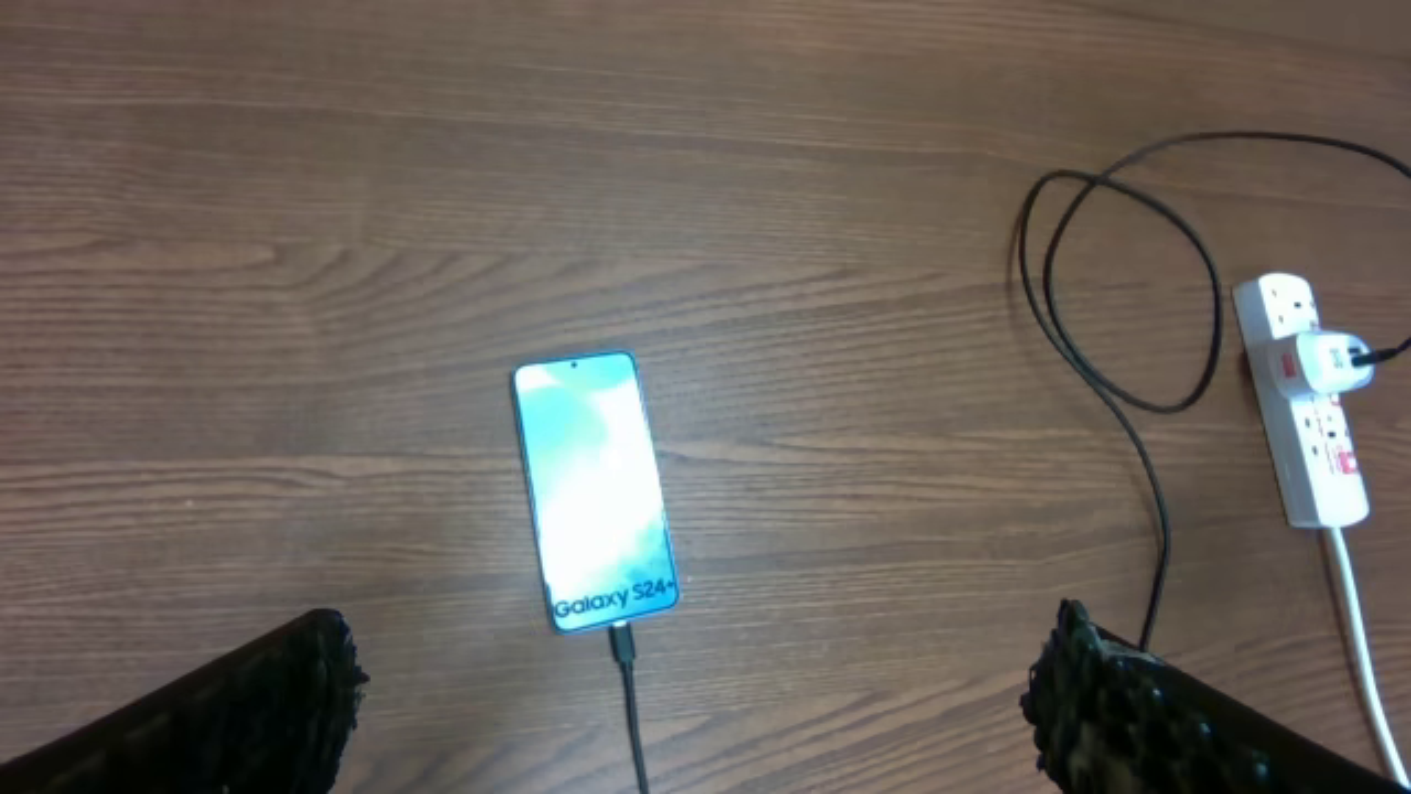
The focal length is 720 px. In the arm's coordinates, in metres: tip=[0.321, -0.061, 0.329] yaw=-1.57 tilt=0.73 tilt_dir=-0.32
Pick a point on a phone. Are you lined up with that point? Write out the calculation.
Phone: at (580, 406)
Spot straight below the gripper: (539, 584)
Gap right in the picture ≈ 0.018 m
Gap up in the picture ≈ 0.103 m
Picture right, in the arm's axes = (cos(yaw), sin(yaw)) = (cos(-1.57), sin(-1.57)) = (0.001, -1.000)
Picture up, in the arm's axes = (-sin(yaw), cos(yaw)) = (1.000, 0.001)
Move = gap right × picture right + gap up × picture up = 0.018 × (0.001, -1.000) + 0.103 × (1.000, 0.001) = (0.103, -0.018) m
New position = tip + move = (0.321, -0.061) + (0.103, -0.018) = (0.424, -0.079) m
Distance to move = √(0.103² + (-0.018)²) = 0.105 m
Lined up (within 0.02 m)? 0.105 ≥ 0.02, so no
